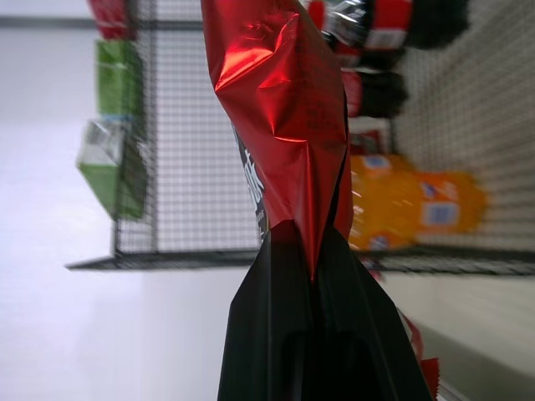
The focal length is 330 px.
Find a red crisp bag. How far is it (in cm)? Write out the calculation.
Location: (110, 14)
Opposite edges: (95, 21), (126, 17)
Size in pixels = √((126 − 95)² + (21 − 17)²) = 31 px
Physical size ≈ 3.7 cm
Depth = focal length × physical size / size in pixels = 330 × 3.7 / 31 = 39.4 cm
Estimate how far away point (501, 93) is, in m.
0.288
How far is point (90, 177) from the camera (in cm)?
35.2
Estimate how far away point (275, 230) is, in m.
0.083
